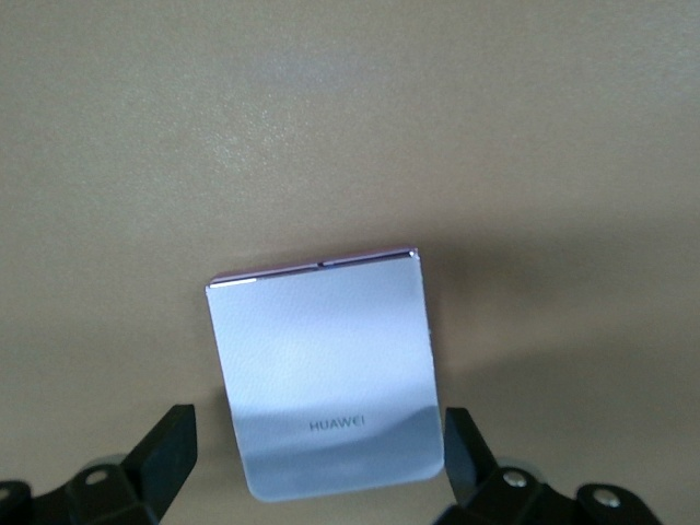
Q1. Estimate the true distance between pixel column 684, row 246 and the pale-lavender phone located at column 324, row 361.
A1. Around 13.7 cm, point to point.

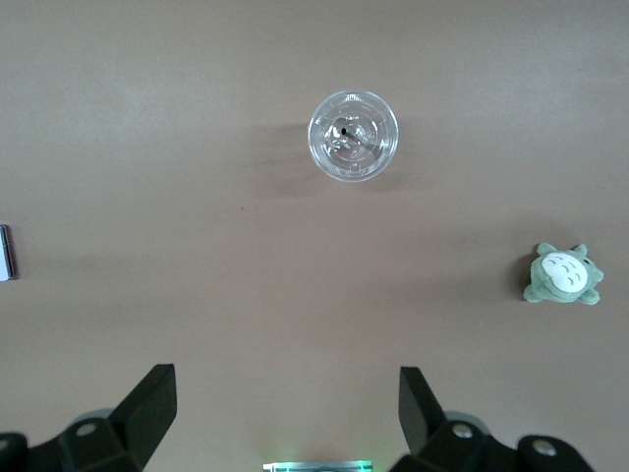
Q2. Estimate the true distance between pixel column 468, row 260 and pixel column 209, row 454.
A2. Around 56.6 cm, point to point.

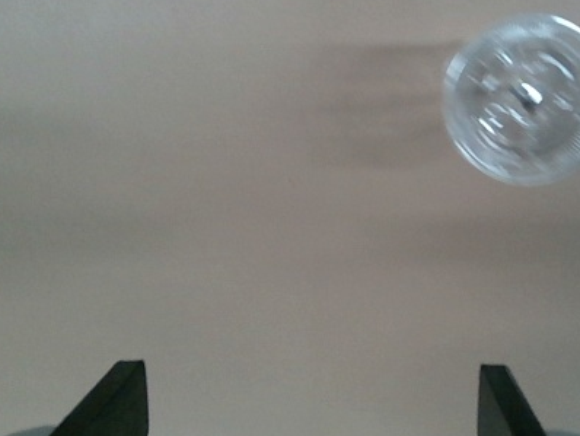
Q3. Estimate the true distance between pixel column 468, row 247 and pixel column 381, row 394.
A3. Around 17.3 cm, point to point.

